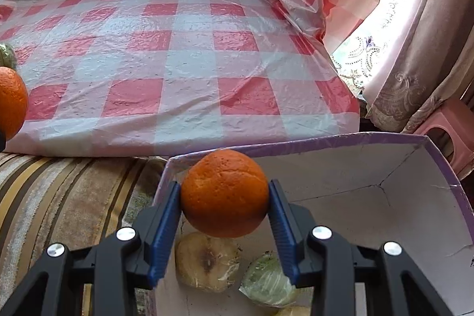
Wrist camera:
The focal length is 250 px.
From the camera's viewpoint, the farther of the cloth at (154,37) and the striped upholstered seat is the cloth.
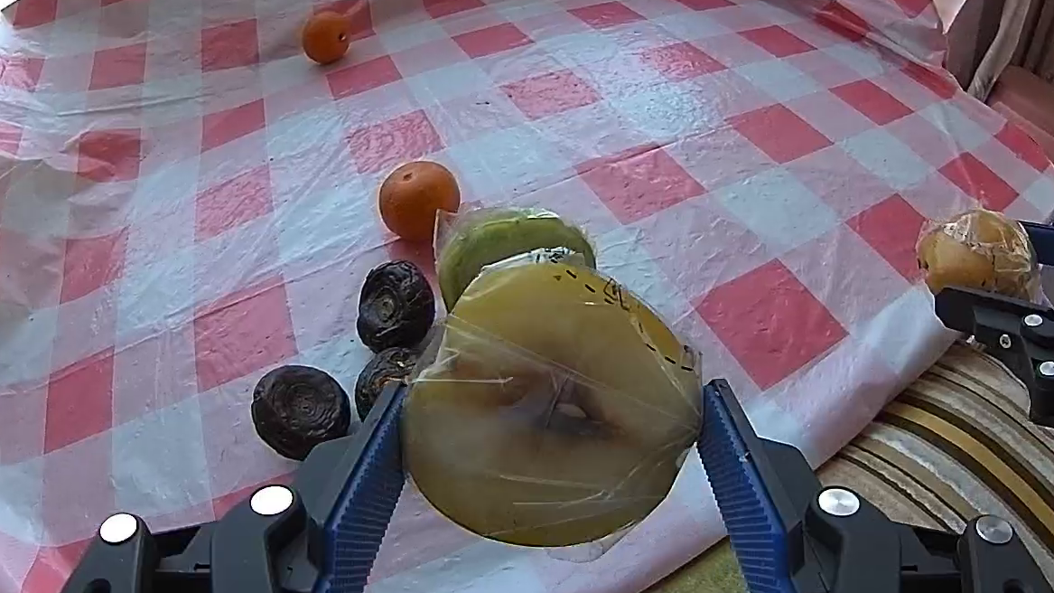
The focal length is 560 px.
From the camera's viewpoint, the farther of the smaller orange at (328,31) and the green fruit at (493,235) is the smaller orange.
